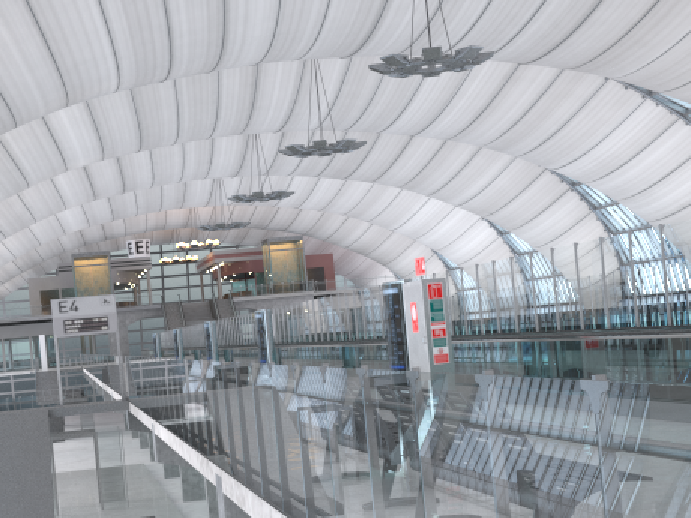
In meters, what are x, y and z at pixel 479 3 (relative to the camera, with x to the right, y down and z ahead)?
(4.83, -9.17, 48.47)

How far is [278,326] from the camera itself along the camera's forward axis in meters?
47.4

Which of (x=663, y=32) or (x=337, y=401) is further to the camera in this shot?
(x=663, y=32)

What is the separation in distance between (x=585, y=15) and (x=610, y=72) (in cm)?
609

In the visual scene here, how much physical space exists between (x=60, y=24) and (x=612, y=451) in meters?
42.1

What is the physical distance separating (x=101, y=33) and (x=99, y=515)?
1799cm

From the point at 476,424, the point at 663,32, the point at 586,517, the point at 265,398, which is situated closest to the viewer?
the point at 586,517

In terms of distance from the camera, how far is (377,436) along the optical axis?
6.25 meters

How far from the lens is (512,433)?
14.3 ft

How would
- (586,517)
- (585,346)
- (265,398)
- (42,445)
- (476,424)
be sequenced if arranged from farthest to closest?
(42,445) → (585,346) → (265,398) → (476,424) → (586,517)

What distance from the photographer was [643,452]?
3370 mm

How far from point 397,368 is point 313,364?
44.6 ft

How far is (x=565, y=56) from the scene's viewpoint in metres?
53.2

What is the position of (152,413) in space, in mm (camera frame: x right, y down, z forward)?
(-3314, 2658, 22715)

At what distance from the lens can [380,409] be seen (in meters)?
6.14

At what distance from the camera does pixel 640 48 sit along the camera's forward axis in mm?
51700

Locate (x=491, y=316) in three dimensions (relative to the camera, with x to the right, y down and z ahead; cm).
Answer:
(265, 104, 2411)

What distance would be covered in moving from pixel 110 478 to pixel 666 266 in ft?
124

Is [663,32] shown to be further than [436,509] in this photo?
Yes

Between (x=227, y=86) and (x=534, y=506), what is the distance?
60.2 metres

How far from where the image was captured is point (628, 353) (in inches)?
582

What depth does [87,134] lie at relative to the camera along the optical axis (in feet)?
209

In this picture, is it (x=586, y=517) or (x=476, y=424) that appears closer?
(x=586, y=517)
